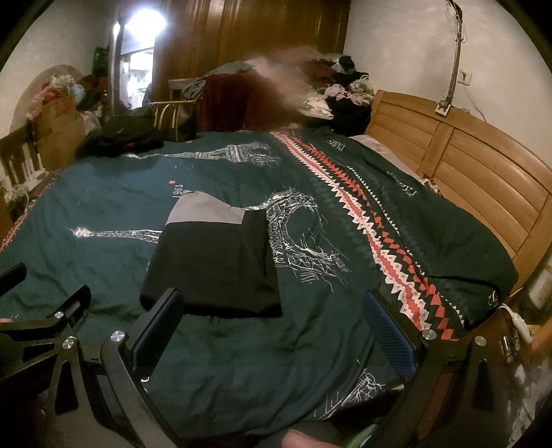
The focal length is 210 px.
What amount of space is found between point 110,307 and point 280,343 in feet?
1.075

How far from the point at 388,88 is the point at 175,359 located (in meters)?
1.721

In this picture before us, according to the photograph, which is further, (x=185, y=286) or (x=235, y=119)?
(x=235, y=119)

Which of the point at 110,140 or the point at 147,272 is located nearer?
the point at 147,272

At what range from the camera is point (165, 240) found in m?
0.423

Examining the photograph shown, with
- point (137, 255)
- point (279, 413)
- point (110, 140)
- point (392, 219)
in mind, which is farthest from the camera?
point (110, 140)

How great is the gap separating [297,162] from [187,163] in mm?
463

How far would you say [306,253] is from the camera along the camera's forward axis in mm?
487

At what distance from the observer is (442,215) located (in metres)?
0.487

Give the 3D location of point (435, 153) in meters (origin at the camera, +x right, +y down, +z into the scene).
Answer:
(0.786, -0.384, 0.764)

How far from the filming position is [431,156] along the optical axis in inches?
31.25

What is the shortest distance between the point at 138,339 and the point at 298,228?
50.0 centimetres

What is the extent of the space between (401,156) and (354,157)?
1.166 feet

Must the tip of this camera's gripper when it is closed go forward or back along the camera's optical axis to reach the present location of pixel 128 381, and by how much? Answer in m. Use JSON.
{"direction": "back", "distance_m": 0.087}

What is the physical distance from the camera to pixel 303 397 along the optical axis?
24.5 centimetres

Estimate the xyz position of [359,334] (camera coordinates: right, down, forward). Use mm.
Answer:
(150, 182, 326)

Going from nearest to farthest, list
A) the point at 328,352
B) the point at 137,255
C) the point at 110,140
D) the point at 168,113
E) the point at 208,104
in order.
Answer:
the point at 328,352 < the point at 137,255 < the point at 110,140 < the point at 168,113 < the point at 208,104

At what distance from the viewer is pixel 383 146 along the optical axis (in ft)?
3.589

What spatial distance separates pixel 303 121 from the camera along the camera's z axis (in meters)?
1.407

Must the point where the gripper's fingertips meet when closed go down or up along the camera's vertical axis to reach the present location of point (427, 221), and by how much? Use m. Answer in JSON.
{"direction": "up", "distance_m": 0.066}

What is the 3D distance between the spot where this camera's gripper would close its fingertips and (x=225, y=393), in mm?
242

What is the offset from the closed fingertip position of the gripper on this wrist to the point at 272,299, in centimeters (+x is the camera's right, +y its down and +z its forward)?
(-0.6, 8.2, 23.0)

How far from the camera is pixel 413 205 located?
555 mm

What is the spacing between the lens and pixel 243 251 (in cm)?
43.0

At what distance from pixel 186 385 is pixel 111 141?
1.106 metres

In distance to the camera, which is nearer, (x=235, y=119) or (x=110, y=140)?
(x=110, y=140)

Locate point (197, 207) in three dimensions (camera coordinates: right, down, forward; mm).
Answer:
(-198, -61, 515)
